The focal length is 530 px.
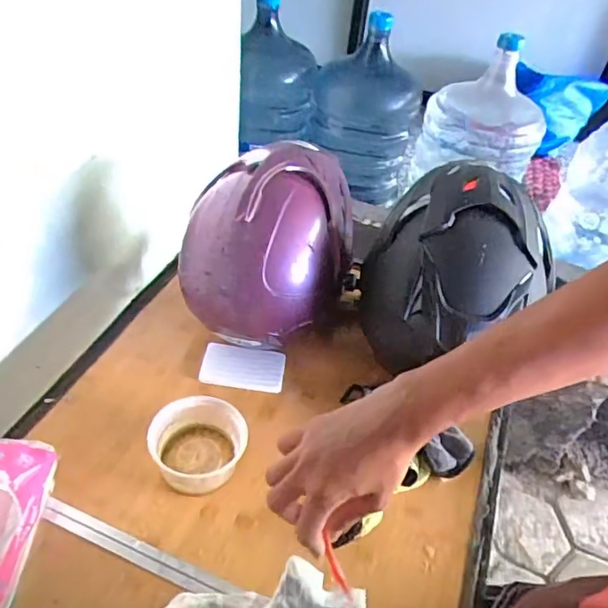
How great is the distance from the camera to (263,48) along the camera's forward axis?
135.7 centimetres

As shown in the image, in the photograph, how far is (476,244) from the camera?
25.32 inches

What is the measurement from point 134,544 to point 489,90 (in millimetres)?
1148

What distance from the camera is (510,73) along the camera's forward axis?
44.06 inches

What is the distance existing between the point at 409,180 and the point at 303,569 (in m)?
1.100

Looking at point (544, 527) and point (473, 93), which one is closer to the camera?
point (473, 93)

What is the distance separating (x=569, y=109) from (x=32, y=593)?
1.849 metres

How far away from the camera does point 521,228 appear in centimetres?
66.2

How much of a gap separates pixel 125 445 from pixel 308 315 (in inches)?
11.46

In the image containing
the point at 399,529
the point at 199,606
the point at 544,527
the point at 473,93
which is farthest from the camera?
the point at 544,527

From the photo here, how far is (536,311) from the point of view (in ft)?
1.398

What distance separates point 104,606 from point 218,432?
22.9 cm

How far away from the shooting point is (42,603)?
0.550 metres

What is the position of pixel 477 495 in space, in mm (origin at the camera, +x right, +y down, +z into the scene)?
(216, 239, 666)

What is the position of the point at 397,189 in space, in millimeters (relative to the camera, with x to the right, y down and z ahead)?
(251, -309, 1433)

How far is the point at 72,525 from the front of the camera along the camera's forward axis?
60.2cm

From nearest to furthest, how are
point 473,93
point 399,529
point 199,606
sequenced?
point 199,606 → point 399,529 → point 473,93

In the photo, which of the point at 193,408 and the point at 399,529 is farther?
the point at 193,408

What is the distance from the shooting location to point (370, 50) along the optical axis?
125.1cm

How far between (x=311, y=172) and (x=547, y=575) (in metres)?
1.138

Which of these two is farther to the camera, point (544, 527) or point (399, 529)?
point (544, 527)

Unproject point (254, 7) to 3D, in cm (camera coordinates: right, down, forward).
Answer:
(-12.1, -72.5, 130.5)

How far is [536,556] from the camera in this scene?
1.303m
